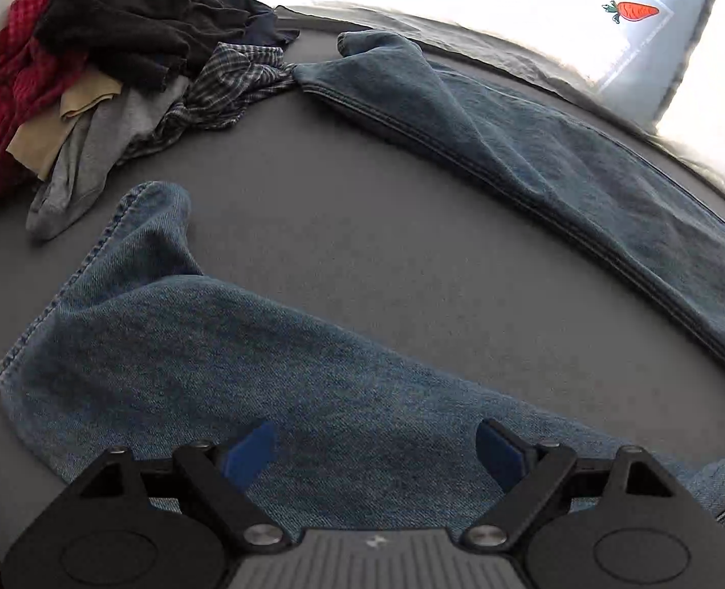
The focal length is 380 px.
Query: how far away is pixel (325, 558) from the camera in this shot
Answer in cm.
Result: The camera is 5.0 cm from pixel (325, 558).
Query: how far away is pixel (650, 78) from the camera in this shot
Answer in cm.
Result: The camera is 32.1 cm from pixel (650, 78).
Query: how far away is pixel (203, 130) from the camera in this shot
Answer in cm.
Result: The camera is 34.1 cm from pixel (203, 130).
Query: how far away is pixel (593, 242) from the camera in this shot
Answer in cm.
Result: The camera is 24.4 cm from pixel (593, 242).
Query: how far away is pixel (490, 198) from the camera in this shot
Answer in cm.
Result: The camera is 28.0 cm from pixel (490, 198).
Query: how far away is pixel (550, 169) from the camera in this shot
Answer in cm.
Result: The camera is 29.2 cm from pixel (550, 169).
